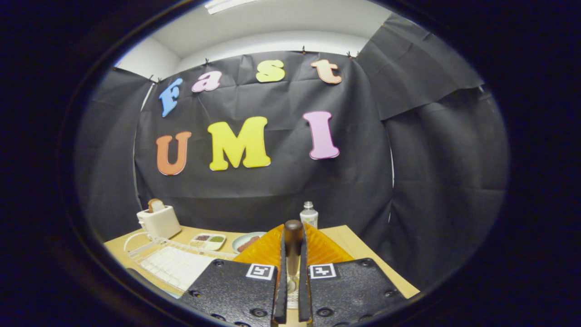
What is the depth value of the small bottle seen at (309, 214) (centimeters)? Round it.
46
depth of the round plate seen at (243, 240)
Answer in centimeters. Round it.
54
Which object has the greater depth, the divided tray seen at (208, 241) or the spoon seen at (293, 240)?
divided tray
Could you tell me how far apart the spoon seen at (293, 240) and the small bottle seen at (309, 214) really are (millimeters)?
377
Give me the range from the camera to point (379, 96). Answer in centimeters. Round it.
72
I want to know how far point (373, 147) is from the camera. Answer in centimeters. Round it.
78
